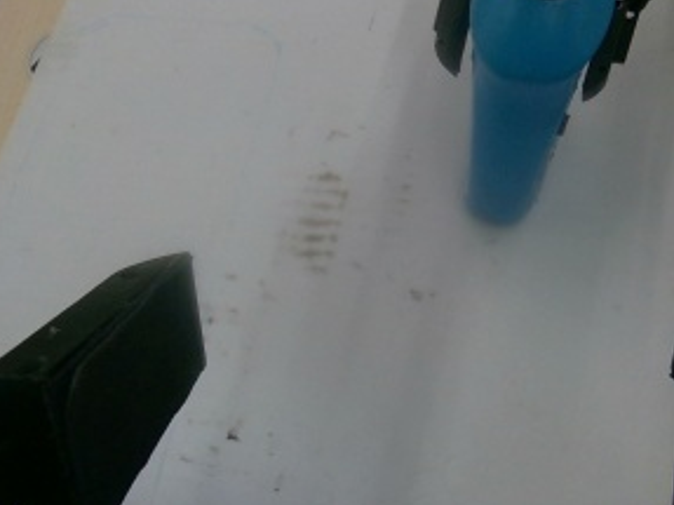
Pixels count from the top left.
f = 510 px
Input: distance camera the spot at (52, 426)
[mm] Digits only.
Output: 63
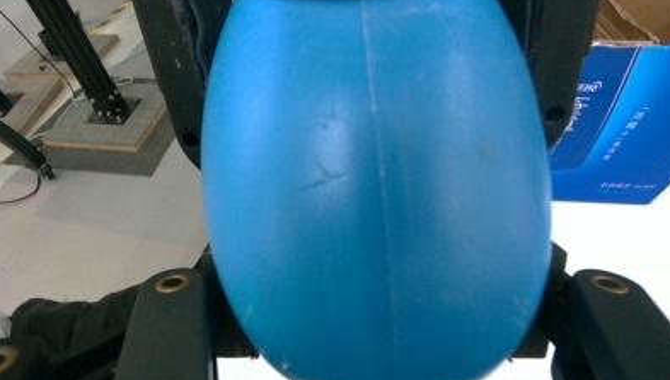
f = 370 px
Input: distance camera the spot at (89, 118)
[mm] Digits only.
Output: 1477
